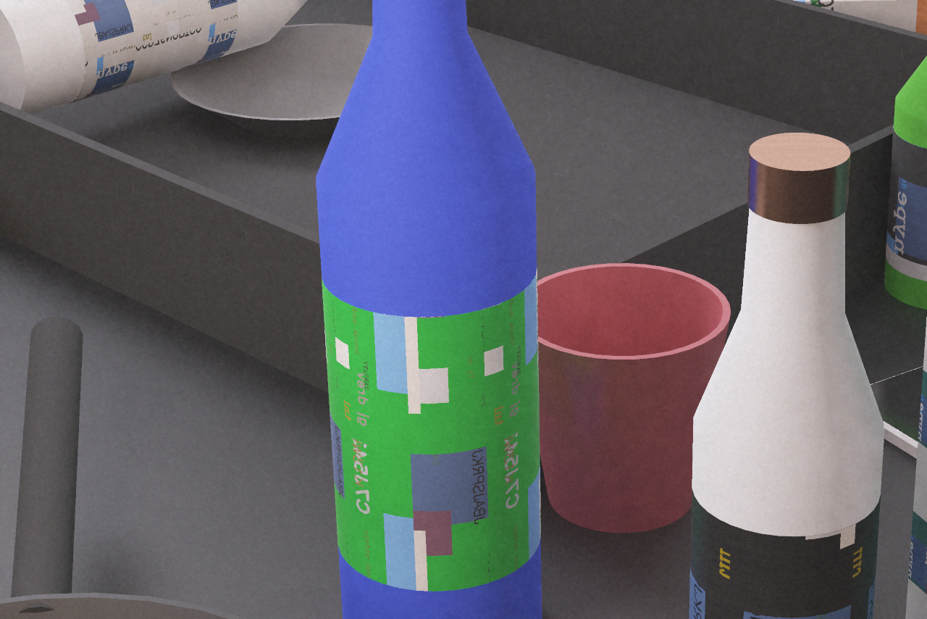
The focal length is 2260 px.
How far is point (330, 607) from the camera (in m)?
0.88
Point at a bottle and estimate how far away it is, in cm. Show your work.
Pixel: (789, 412)
Edges: (711, 374), (867, 378)
Apparent span = √((867 - 711)² + (378 - 374)²) = 156 px
True span ≈ 4.8 cm
Depth = focal length × true span / apparent span = 2260 × 4.8 / 156 = 69.5 cm
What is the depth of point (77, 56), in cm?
125.0
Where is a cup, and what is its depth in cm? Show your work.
Pixel: (623, 402)
Edges: (634, 264), (634, 532)
Apparent span = 532 - 264 = 268 px
True span ≈ 11.3 cm
Depth = focal length × true span / apparent span = 2260 × 11.3 / 268 = 95.3 cm
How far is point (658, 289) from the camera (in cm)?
94.2
